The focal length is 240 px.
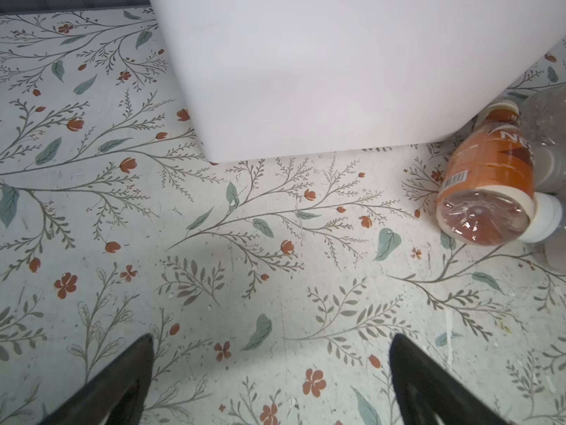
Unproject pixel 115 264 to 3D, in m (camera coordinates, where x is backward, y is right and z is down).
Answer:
(-0.183, -0.134, 0.039)

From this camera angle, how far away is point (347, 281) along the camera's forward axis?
0.201 metres

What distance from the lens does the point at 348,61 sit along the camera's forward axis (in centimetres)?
15.3

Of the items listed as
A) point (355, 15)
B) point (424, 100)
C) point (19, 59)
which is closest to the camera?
point (355, 15)

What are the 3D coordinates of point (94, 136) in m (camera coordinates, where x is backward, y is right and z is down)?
(-0.224, -0.186, -0.069)

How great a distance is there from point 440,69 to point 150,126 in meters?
0.254

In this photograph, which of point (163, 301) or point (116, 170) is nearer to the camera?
point (163, 301)

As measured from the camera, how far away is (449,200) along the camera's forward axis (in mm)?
195

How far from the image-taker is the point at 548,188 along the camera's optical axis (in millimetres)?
235

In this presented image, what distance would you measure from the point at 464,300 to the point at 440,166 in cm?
12.5

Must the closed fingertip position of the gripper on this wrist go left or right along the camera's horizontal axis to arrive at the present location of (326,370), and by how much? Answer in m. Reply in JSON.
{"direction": "right", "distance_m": 0.037}

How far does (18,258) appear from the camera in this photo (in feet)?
0.577

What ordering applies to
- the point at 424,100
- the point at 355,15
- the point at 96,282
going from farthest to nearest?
the point at 424,100, the point at 96,282, the point at 355,15

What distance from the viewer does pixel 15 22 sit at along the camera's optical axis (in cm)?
26.9

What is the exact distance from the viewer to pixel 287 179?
0.760 ft

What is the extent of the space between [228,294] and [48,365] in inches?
4.98

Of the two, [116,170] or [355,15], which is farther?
[116,170]

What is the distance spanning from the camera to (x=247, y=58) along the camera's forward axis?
0.139m

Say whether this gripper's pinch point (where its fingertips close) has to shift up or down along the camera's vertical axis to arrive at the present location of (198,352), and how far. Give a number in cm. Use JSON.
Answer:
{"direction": "down", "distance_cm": 4.3}

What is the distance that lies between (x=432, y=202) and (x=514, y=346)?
0.121 m

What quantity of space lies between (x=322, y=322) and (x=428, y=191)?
0.531 feet

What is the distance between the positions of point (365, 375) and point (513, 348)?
0.403ft

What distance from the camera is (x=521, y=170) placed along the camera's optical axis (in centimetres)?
18.5

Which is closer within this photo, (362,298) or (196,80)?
(196,80)

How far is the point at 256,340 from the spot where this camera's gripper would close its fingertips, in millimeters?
91

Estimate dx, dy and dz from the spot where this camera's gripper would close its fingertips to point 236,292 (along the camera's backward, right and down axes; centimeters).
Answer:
(-9.2, -3.2, 0.8)

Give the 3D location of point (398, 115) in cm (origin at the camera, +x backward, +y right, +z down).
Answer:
(-21.2, 9.9, -7.8)
